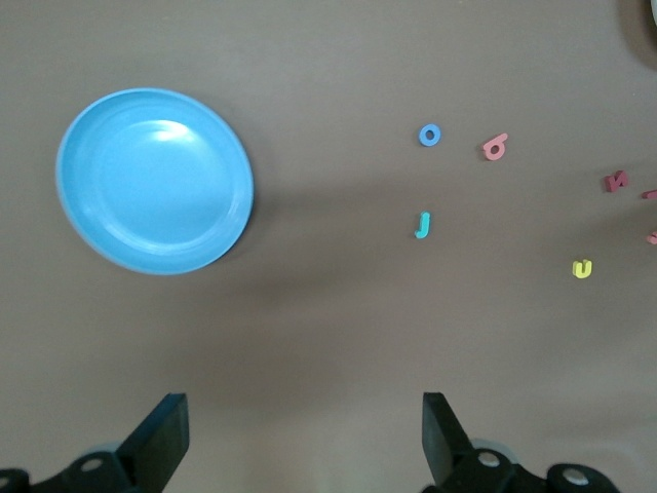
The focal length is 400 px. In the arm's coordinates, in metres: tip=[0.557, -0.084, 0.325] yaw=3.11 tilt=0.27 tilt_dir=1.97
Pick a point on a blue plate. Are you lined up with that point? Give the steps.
Blue plate: pixel (154, 181)
Going straight down, the gripper lands at: (290, 213)
Gap right in the picture ≈ -0.147 m
Gap up in the picture ≈ 0.046 m
Picture right, in the arm's axes = (cos(yaw), sin(yaw)) = (cos(3.11), sin(3.11)) = (-1.000, 0.032)
Picture up, in the arm's axes = (-sin(yaw), cos(yaw)) = (-0.032, -1.000)
Move = gap right × picture right + gap up × picture up = -0.147 × (-1.000, 0.032) + 0.046 × (-0.032, -1.000) = (0.146, -0.051) m
New position = tip + move = (0.557, -0.084) + (0.146, -0.051) = (0.703, -0.135) m
Length of the move = √(0.146² + (-0.051)²) = 0.155 m
Lined up (within 0.02 m)? 0.155 ≥ 0.02, so no
